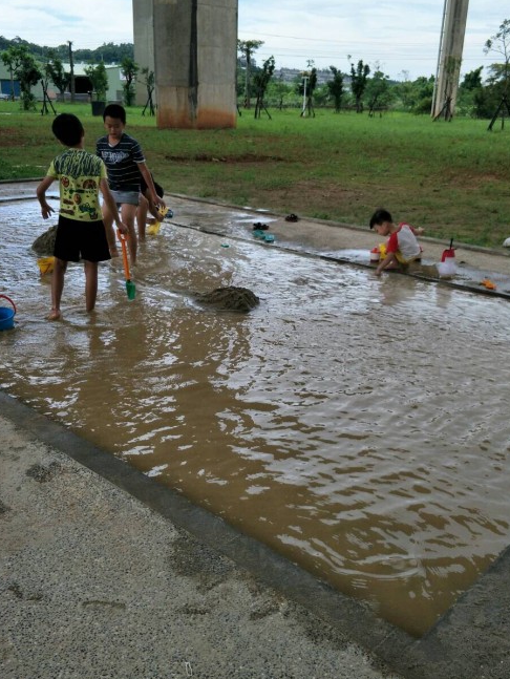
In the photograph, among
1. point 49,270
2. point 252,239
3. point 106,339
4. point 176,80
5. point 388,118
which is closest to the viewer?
point 106,339

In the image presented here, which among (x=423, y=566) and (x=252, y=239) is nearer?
(x=423, y=566)

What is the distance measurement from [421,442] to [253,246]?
4.96 metres

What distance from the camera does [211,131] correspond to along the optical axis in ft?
85.2

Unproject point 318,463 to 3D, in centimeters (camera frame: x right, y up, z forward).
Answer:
(33, -64, 326)

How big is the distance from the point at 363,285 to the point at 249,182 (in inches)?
301

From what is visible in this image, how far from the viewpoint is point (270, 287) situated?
21.0 feet

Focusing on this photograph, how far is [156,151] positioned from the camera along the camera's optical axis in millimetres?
18200

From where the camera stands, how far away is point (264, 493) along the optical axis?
9.81ft

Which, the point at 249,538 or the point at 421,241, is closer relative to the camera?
the point at 249,538

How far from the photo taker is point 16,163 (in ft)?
49.0

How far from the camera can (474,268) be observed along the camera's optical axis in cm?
722

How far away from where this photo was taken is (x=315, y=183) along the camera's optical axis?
44.9ft

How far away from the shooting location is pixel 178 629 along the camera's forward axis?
2.07 m

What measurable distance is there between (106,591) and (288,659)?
0.68 metres

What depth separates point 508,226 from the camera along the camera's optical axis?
31.8 ft

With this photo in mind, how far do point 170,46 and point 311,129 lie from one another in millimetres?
7093

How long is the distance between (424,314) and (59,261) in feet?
10.5

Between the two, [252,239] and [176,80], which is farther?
[176,80]

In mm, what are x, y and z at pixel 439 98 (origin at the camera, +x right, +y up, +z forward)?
(12525, 16410, 43072)

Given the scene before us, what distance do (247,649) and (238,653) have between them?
0.03 meters

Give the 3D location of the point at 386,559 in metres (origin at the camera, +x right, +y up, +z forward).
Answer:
(0.53, -0.89, 2.57)

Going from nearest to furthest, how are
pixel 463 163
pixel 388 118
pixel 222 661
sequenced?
1. pixel 222 661
2. pixel 463 163
3. pixel 388 118
